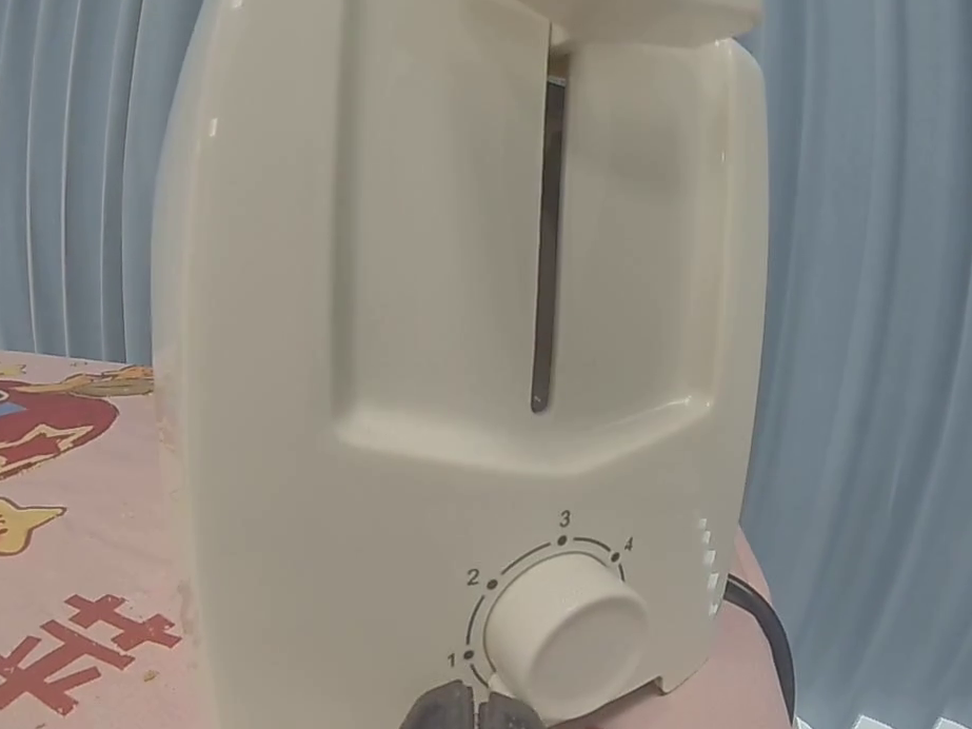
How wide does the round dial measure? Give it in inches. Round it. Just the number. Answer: 1
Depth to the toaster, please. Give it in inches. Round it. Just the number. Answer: 3
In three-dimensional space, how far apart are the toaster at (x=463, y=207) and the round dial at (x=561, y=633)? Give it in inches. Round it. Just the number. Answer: 3
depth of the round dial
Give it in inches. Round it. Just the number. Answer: 4
